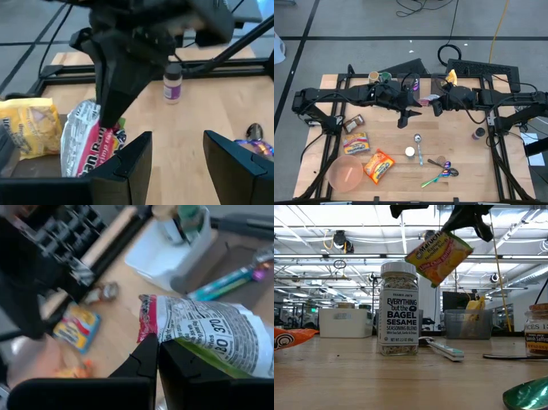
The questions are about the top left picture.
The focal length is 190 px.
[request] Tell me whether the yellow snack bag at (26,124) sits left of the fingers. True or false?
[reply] true
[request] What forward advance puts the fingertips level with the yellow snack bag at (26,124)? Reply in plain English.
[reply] Counting only the direction the gripper points, the yellow snack bag at (26,124) is ahead of the jaw tips by 234 mm.
